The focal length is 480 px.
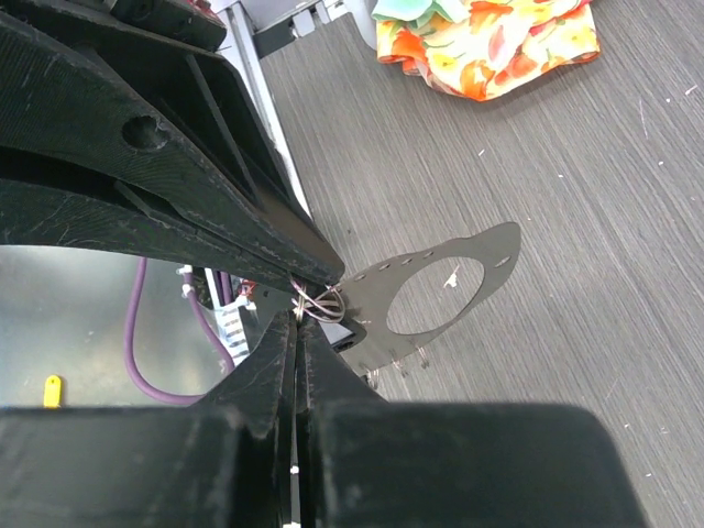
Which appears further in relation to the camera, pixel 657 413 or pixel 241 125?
pixel 657 413

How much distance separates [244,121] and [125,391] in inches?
16.82

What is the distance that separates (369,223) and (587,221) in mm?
184

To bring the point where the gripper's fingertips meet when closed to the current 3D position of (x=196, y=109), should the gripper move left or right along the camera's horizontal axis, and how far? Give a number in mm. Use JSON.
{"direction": "left", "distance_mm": 27}

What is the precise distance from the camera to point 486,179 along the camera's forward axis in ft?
1.446

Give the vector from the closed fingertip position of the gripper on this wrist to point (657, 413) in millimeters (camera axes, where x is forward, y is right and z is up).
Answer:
(218, 239, -89)

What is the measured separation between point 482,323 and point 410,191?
13.7 centimetres

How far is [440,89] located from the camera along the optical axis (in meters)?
0.444

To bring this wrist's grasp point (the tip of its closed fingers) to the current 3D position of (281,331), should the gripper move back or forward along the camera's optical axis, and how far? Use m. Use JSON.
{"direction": "back", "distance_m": 0.024}

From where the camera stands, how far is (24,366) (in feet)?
1.714

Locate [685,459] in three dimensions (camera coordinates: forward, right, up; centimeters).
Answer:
(35.6, 23.5, -13.8)

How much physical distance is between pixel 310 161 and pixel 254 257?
372mm

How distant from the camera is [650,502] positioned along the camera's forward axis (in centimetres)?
35.4

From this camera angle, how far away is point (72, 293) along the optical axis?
1.740 ft

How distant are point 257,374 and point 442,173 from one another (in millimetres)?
388

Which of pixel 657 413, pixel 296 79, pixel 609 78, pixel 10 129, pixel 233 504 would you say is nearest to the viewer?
pixel 233 504

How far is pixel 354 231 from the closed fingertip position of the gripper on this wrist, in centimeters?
31.7

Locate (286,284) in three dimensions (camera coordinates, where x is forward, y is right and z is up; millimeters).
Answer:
(145, -20, -6)

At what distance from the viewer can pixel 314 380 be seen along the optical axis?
0.300 ft

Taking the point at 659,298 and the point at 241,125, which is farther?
the point at 659,298

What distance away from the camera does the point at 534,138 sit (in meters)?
0.439

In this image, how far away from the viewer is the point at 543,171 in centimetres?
43.0

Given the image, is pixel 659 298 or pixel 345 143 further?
pixel 345 143

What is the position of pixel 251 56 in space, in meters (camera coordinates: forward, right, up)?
(0.545, -0.118, 0.241)

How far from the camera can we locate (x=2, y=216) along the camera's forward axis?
0.090 m

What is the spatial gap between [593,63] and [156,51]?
436mm

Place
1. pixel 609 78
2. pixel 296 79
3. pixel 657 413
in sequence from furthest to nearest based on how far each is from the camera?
pixel 296 79
pixel 609 78
pixel 657 413
